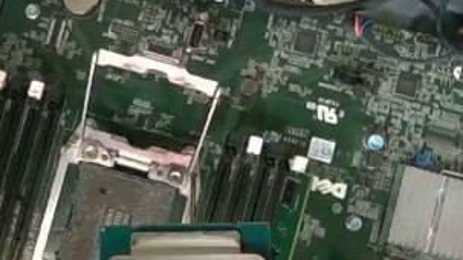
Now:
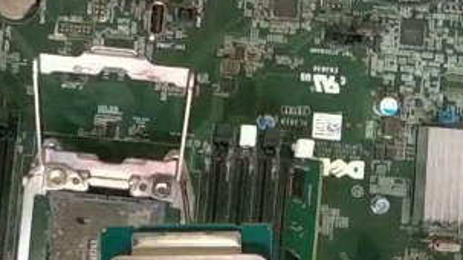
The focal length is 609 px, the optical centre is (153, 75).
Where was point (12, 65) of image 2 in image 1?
[69, 51]
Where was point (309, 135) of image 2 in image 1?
[305, 154]
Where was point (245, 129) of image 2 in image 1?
[252, 139]
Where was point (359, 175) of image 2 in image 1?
[341, 195]
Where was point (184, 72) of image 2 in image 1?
[213, 84]
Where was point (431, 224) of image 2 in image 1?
[393, 246]
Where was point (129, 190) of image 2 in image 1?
[147, 173]
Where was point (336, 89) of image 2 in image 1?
[335, 120]
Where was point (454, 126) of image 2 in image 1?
[427, 168]
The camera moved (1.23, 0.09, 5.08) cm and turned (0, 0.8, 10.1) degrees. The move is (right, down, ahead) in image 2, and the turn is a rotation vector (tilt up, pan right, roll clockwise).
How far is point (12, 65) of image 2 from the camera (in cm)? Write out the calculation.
Same point in image 1: (69, 51)
Lens distortion: small
Corrected for the turn = (69, 51) rotated by (0, -0.8, -10.1) degrees = (57, 67)
Parallax in x = 57 − 12 = 45 px
Pixels from centre = 57 − 153 = -96 px
Depth = (focal length × move right − pixels from centre × move ahead) / parallax = (609 × 1.23 − (-96) × 5.08) / 45 = (749.07 − (-487.68)) / 45 = 1236.75 / 45 = 27.5 cm
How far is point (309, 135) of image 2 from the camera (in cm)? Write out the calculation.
Same point in image 1: (305, 154)
Lens distortion: small
Corrected for the turn = (305, 154) rotated by (0, -0.8, -10.1) degrees = (307, 127)
Parallax in y = 127 − 135 = -8 px, too small to triangulate
Estimated depth ≈ 27.2 cm
